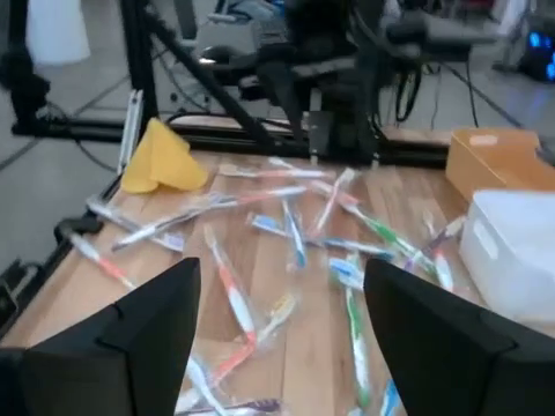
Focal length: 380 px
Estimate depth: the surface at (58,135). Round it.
I'd estimate 28 in.
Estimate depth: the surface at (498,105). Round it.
I'd estimate 147 in.
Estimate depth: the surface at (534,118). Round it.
I'd estimate 137 in.
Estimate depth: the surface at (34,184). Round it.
I'd estimate 82 in.
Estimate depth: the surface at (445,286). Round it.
I'd estimate 17 in.
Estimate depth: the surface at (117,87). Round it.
I'd estimate 134 in.
